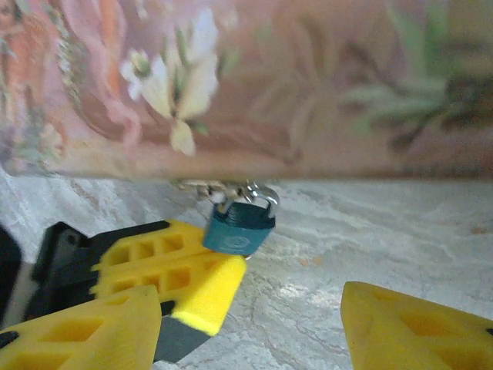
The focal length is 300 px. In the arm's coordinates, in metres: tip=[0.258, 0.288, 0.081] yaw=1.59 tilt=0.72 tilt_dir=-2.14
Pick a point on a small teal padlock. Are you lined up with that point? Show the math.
Small teal padlock: pixel (239, 227)
Where the gripper would land if lowered straight down: (328, 250)
Gap right in the image ≈ -0.020 m
Gap up in the image ≈ 0.017 m
Image right, in the arm's axes = (cos(yaw), sin(yaw)) = (cos(1.59), sin(1.59)) = (-0.019, 1.000)
Image up, in the arm's axes = (-sin(yaw), cos(yaw)) = (-1.000, -0.019)
Move = gap right × image right + gap up × image up = -0.020 × (-0.019, 1.000) + 0.017 × (-1.000, -0.019) = (-0.017, -0.020) m
Target = tip + move = (0.258, 0.288) + (-0.017, -0.020) = (0.241, 0.268) m
Length of the move = √((-0.017)² + (-0.020)²) = 0.026 m
Lined up (within 0.02 m)? 0.026 ≥ 0.02, so no
